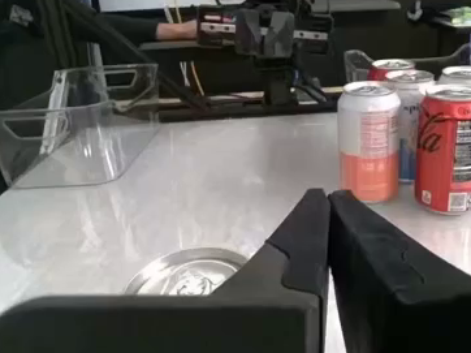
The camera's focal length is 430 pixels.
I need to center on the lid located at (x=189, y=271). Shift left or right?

left

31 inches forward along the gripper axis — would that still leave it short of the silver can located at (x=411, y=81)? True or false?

false

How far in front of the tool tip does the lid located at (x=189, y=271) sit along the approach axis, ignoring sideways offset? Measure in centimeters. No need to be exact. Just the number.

20

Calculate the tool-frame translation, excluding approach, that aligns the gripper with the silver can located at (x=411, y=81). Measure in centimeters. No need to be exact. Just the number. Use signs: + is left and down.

(-12, 5)

